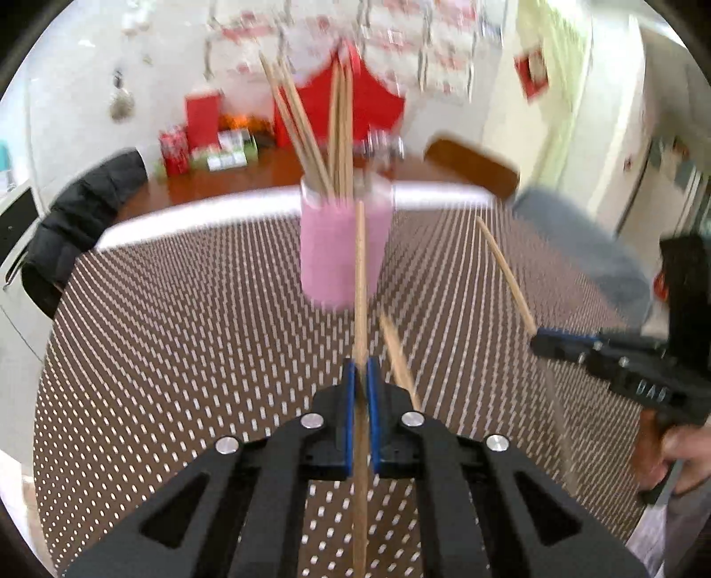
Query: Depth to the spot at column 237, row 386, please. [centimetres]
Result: ~19.2 cm
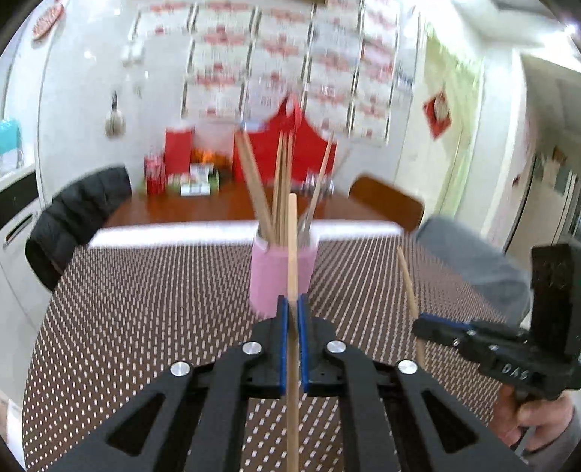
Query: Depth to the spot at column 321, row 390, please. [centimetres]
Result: ~6.2 cm
